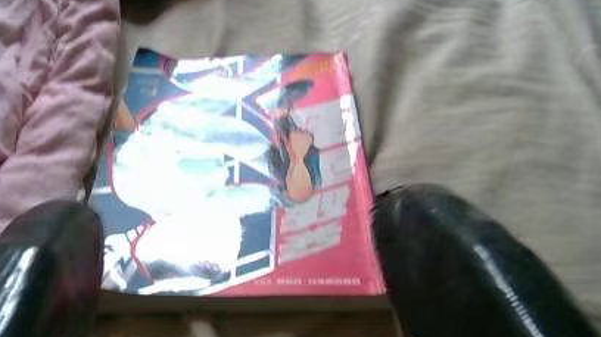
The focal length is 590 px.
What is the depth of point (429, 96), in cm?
37.5
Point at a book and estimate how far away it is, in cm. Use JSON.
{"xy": [234, 162], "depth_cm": 33.0}
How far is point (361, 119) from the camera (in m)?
0.360
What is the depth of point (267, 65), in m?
0.405
